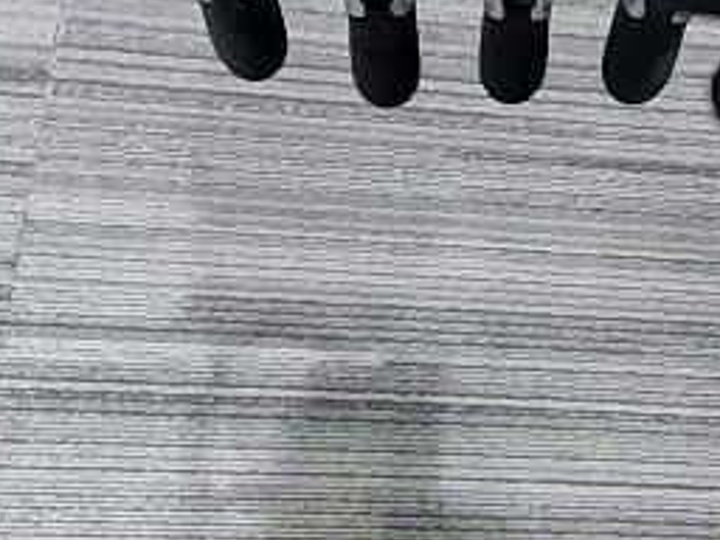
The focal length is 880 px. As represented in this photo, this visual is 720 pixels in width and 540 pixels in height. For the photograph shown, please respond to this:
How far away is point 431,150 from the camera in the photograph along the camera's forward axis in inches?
24.21

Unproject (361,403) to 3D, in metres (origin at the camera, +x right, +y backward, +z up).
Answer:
(0.002, -0.568, -0.086)

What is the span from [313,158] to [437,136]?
88 millimetres

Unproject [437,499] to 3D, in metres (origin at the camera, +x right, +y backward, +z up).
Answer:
(0.049, -0.553, -0.145)

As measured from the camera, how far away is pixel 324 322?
582 millimetres

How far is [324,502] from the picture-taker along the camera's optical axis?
0.552 metres

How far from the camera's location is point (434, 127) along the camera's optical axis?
24.40 inches

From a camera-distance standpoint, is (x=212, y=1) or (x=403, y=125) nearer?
(x=212, y=1)

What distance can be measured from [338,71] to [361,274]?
0.494 ft

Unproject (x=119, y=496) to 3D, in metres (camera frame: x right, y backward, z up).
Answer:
(-0.145, -0.552, -0.138)

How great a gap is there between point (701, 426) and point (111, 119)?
1.468ft

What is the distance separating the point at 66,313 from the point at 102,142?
0.390 feet

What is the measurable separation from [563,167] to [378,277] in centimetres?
15.5

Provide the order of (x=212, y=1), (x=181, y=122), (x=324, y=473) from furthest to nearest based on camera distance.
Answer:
(x=181, y=122) > (x=324, y=473) > (x=212, y=1)

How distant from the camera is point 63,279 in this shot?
1.926 ft

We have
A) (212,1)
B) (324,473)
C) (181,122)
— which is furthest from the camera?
(181,122)

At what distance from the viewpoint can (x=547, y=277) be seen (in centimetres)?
59.2

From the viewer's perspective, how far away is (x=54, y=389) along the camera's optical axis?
1.867ft

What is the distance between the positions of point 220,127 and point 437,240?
0.168 m

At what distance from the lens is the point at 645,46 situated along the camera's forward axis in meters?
0.180

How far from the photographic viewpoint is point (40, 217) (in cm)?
59.7

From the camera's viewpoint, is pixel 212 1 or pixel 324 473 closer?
pixel 212 1

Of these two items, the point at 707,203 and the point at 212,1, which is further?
the point at 707,203
